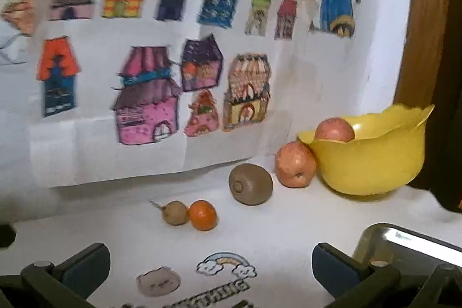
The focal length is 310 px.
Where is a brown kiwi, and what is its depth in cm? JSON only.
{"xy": [250, 183], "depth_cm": 39.1}
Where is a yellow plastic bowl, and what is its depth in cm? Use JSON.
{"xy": [370, 161], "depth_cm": 36.8}
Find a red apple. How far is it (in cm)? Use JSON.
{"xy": [294, 165], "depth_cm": 43.5}
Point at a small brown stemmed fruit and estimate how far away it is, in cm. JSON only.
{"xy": [176, 213], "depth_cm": 34.2}
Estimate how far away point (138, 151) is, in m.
0.356
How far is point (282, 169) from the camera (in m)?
0.444
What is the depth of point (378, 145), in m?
0.350
